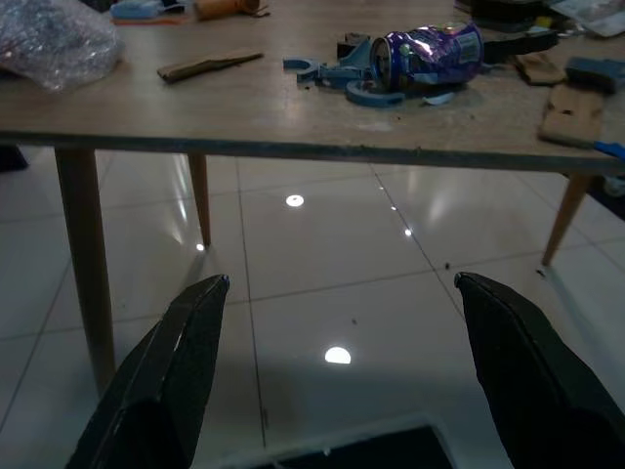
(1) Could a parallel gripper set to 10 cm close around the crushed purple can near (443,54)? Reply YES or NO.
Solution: YES
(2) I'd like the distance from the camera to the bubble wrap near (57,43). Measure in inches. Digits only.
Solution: 18.5
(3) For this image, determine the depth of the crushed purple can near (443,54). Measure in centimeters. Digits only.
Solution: 40.2
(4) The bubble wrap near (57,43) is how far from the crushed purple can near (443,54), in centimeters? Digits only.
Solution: 44.4
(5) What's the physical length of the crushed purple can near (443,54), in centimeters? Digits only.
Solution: 11.5
